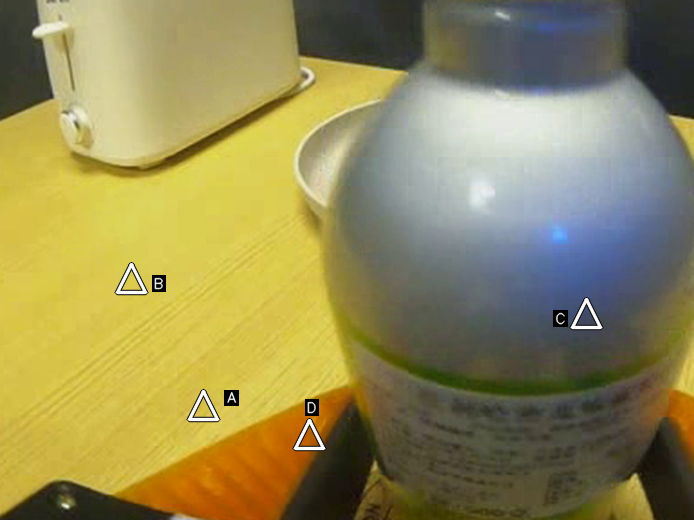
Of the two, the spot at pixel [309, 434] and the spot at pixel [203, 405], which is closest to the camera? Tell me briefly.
the spot at pixel [309, 434]
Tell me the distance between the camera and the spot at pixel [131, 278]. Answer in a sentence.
It's roughly 0.327 m from the lens.
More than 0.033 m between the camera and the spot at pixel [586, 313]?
yes
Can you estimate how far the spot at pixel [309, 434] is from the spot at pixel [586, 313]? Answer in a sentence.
My estimate is 0.083 m.
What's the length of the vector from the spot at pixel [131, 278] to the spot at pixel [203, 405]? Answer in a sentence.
The distance is about 0.115 m.
